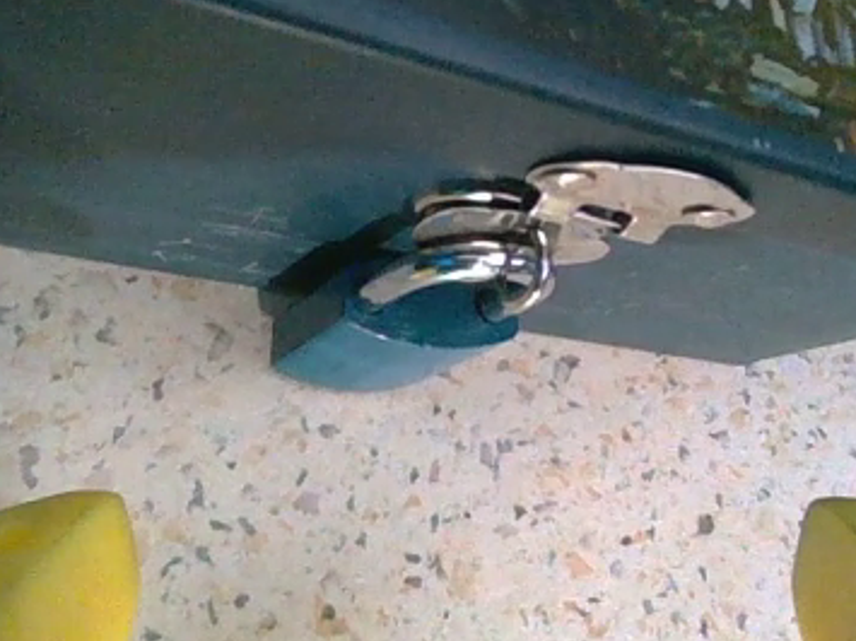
As seen by the hand camera, should the hand move up or down to line up on the padlock near [391, 312]?
Answer:
up
how far to the hasp near [632, 198] from the fingertips
Use cm. Don't use digits.
Answer:
four centimetres
